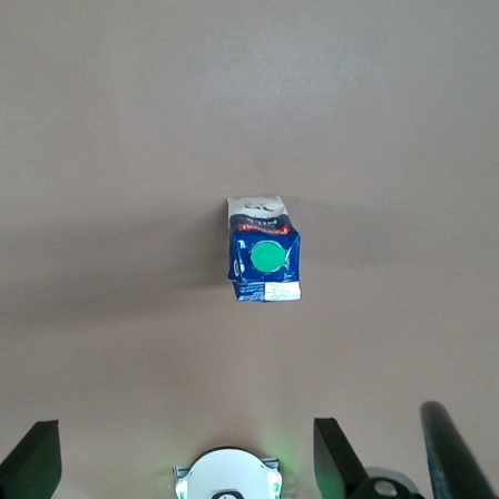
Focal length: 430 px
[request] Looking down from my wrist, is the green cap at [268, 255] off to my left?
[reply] nope
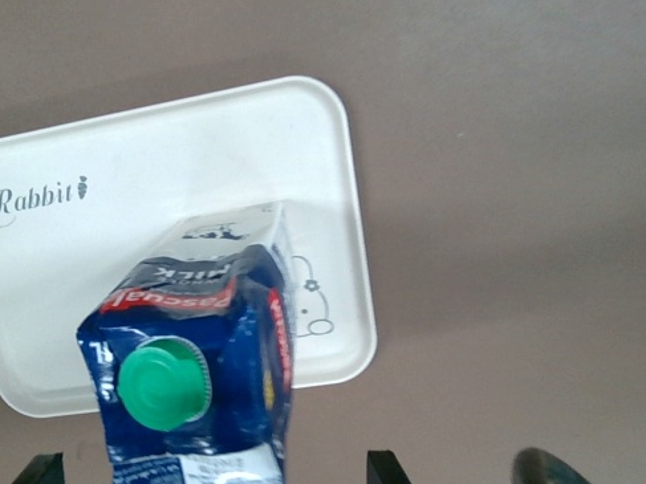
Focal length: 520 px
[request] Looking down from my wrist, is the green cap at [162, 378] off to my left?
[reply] yep
